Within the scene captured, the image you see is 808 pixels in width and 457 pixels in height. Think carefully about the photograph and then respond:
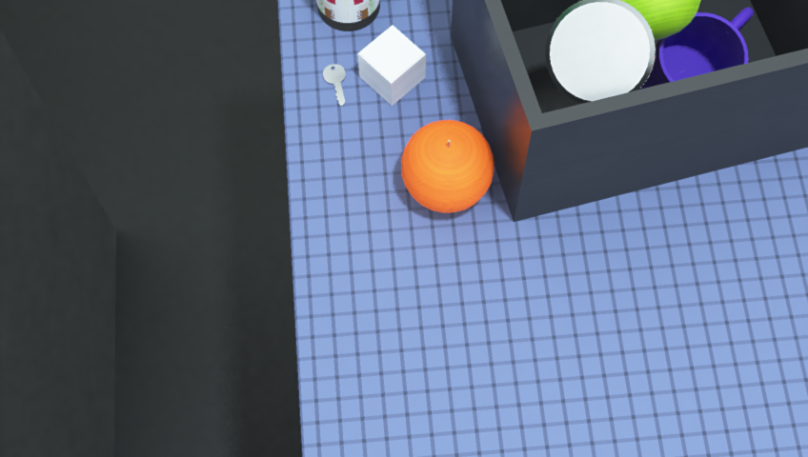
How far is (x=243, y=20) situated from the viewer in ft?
6.535

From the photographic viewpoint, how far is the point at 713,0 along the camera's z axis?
1135 millimetres

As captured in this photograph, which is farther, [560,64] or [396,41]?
[396,41]

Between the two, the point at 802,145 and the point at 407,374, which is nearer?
the point at 407,374

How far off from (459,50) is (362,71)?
0.303 ft

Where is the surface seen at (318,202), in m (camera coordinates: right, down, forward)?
(-0.076, -0.023, 1.056)

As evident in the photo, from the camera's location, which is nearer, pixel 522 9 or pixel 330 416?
pixel 330 416

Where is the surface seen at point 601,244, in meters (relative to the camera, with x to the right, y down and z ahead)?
(0.174, 0.014, 1.038)

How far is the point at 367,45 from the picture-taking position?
1121 mm

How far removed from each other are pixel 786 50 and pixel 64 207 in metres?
0.920

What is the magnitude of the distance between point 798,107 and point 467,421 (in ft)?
1.248

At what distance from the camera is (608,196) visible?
1052 mm

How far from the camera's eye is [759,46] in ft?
3.657

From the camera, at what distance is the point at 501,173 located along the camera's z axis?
1045 mm

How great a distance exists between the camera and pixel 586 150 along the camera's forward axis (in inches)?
37.43

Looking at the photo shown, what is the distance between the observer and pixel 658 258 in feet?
3.387

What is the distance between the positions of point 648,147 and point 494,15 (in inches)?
6.74
